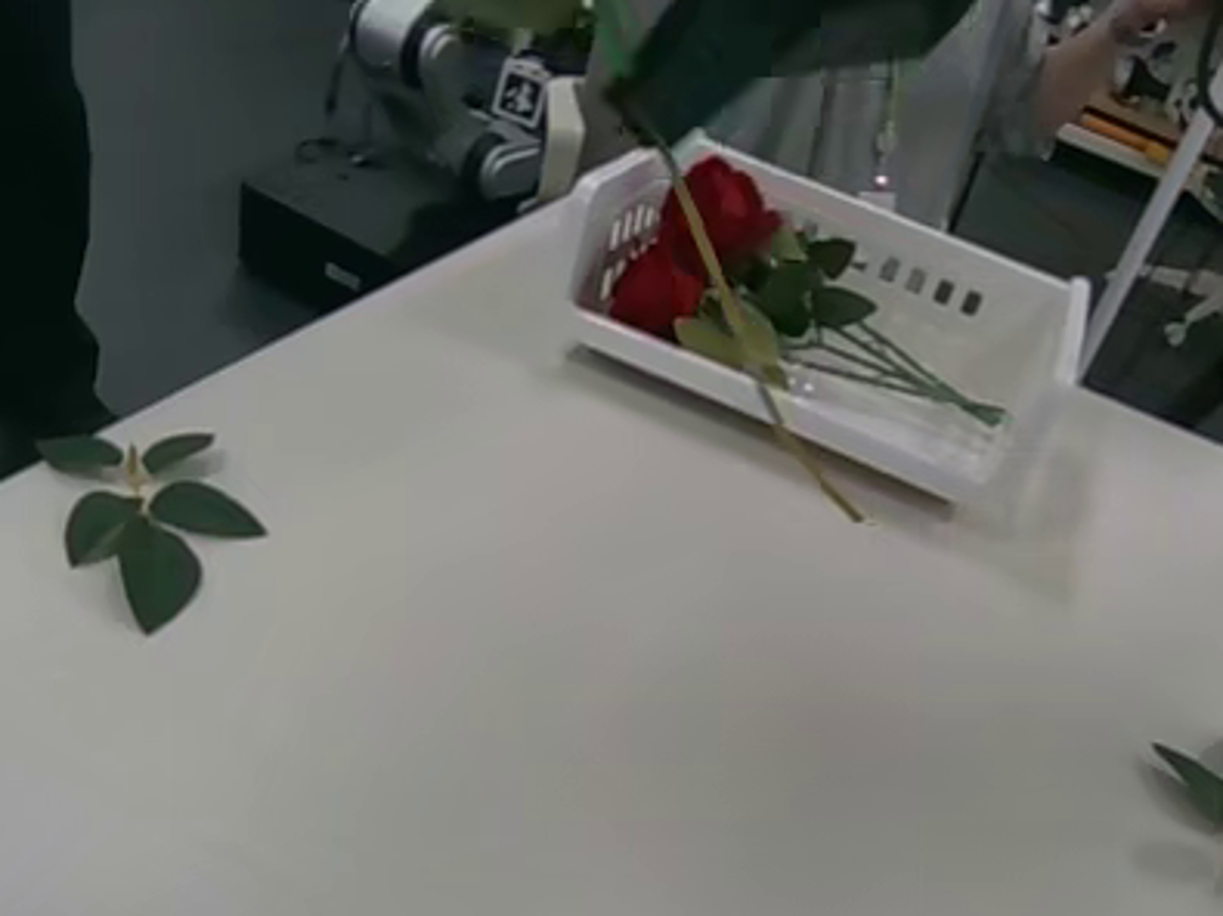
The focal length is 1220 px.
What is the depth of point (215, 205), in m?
2.727
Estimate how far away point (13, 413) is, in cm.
189.9
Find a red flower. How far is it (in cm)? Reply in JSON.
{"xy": [654, 289], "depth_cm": 89.5}
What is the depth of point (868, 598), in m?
0.742
